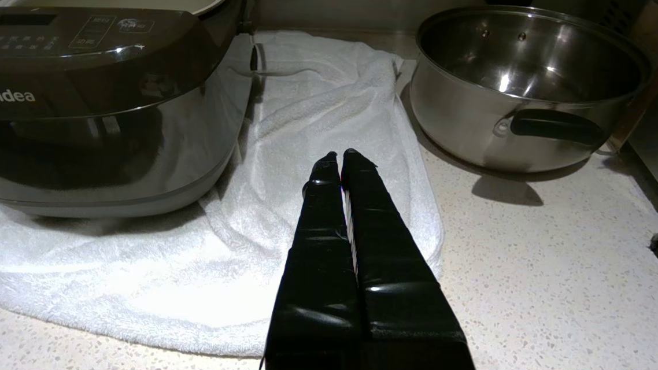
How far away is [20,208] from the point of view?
1.077ft

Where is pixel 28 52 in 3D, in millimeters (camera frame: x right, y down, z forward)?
(-203, -89, 240)

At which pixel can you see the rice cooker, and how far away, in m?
(88, 115), 0.259 m

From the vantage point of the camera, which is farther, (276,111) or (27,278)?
(276,111)

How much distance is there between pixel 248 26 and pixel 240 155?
14.6 cm

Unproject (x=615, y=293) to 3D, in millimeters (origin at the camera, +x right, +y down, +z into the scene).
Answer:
(274, 104, 366)

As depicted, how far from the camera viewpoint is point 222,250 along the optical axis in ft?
1.177

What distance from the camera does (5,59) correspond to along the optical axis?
0.774 ft

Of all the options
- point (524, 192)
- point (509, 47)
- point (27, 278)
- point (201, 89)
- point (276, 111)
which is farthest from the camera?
point (509, 47)

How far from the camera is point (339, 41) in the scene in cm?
63.4

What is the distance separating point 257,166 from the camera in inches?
17.10

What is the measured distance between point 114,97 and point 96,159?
0.199ft

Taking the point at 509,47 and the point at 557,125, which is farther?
the point at 509,47

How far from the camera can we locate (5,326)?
317 millimetres

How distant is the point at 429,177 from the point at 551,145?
0.132 m

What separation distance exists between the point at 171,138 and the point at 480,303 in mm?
310

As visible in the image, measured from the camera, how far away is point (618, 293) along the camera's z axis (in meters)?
0.367

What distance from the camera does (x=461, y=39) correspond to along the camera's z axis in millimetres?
539
